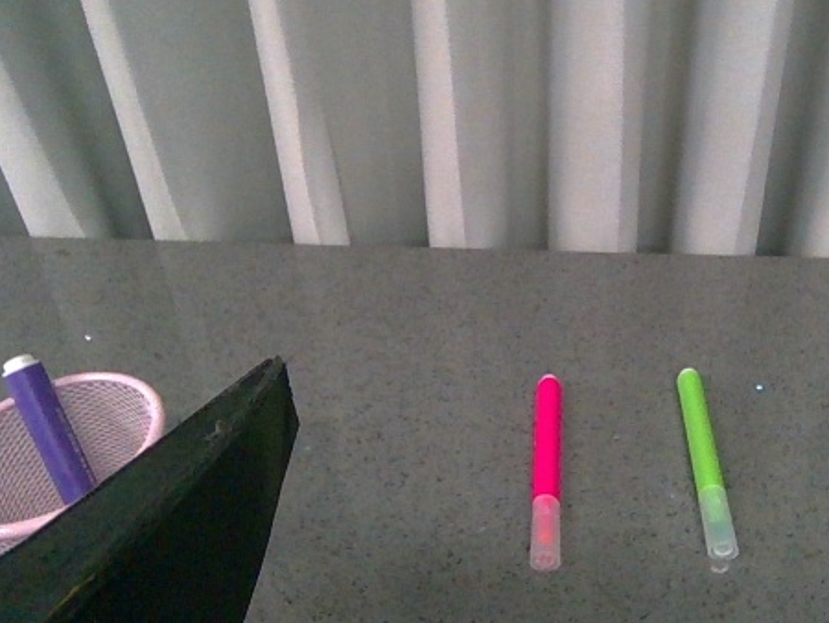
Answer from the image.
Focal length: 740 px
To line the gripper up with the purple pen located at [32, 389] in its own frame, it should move 9 inches left and 7 inches down.
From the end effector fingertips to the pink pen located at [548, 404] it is 15 inches.
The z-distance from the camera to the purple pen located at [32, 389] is 13 inches.
